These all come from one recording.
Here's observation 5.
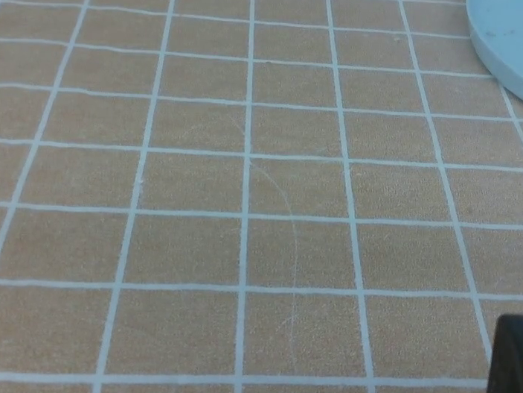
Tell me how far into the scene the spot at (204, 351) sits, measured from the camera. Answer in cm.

23.9cm

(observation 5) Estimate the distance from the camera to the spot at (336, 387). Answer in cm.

23.3cm

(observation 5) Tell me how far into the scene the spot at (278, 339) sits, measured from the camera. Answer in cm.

24.5cm

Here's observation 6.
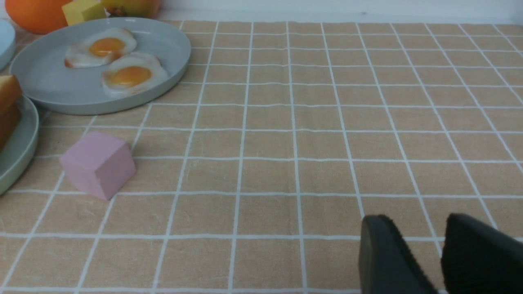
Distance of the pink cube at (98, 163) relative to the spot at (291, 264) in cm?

15.4cm

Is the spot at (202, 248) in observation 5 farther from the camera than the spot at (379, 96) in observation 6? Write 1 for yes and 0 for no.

0

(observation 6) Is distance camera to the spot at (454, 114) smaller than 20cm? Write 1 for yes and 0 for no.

0

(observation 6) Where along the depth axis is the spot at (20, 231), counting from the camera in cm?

26.5cm

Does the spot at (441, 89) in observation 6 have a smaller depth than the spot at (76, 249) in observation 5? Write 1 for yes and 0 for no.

0

